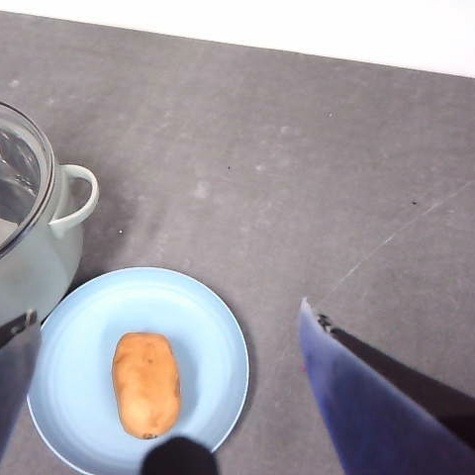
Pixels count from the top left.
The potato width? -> 53 millimeters
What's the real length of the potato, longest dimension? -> 84 millimeters
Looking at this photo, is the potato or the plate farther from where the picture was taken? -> The plate
